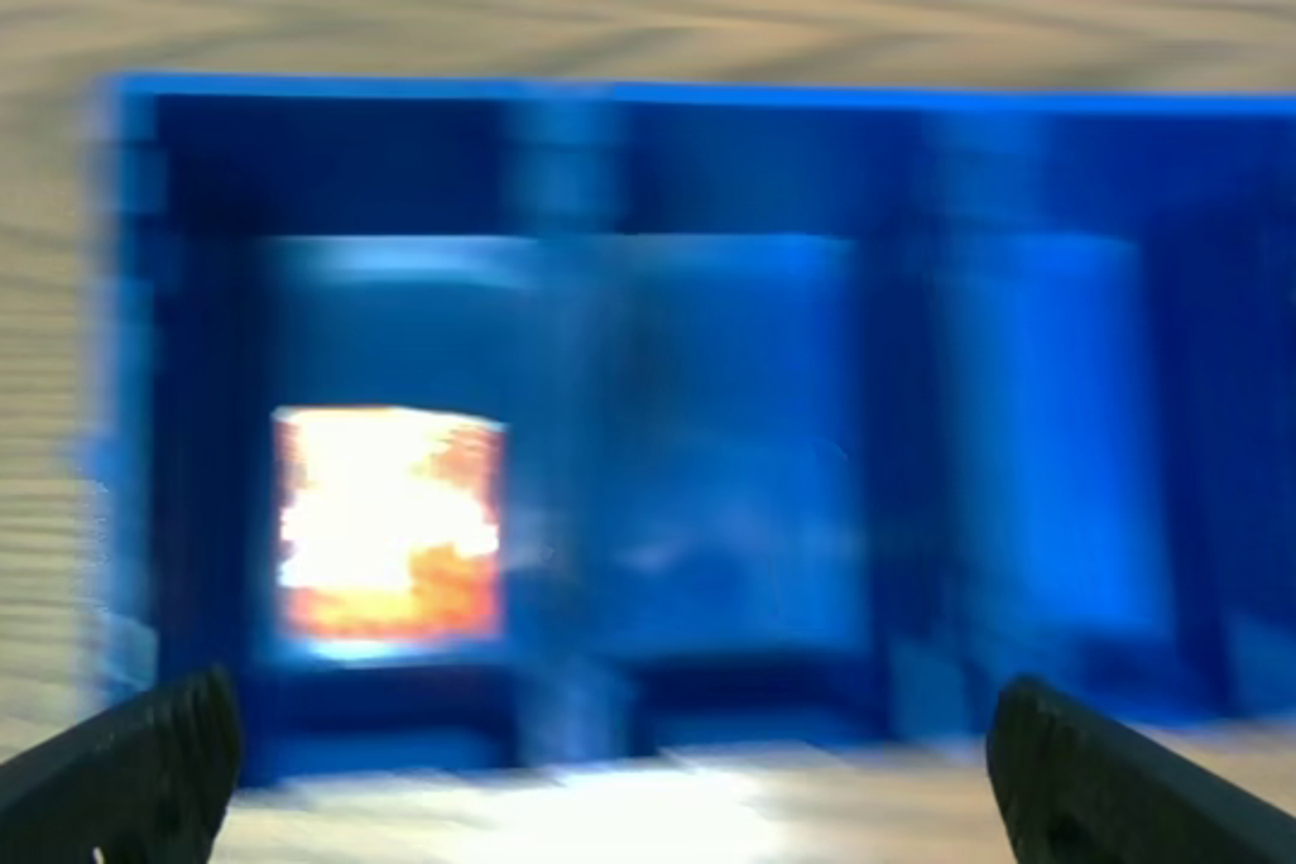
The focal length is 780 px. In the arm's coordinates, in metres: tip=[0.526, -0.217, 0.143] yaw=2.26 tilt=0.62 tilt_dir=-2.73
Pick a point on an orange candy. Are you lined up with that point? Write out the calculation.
Orange candy: pixel (392, 529)
Going straight down, the gripper lands at: (538, 610)
Offset right in the image ~ -0.044 m
Offset up in the image ~ 0.024 m
Image right, in the arm's axes = (cos(yaw), sin(yaw)) = (cos(2.26), sin(2.26)) = (-0.636, 0.772)
Image up, in the arm's axes = (-sin(yaw), cos(yaw)) = (-0.772, -0.636)
Move = offset right * image right + offset up * image up = -0.044 * (-0.636, 0.772) + 0.024 * (-0.772, -0.636) = (0.009, -0.049) m
Goal = tip + move = (0.526, -0.217) + (0.009, -0.049) = (0.535, -0.266) m
Distance to move = sqrt(0.009**2 + (-0.049)**2) = 0.050 m
Lined up (within 0.02 m)? 0.050 >= 0.02, so no
